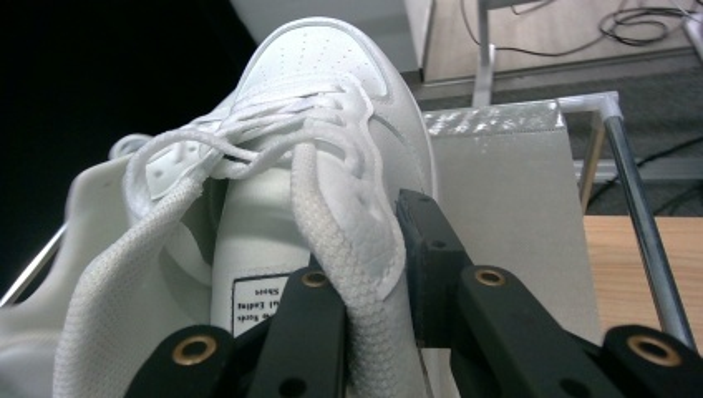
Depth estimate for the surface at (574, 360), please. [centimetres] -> About 5.0 cm.
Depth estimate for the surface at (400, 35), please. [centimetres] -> About 156.2 cm.
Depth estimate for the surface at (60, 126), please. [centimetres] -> About 95.7 cm.
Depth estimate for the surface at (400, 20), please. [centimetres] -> About 151.1 cm.
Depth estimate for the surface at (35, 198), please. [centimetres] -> About 90.4 cm.
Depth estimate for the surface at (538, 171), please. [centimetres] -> About 23.0 cm.
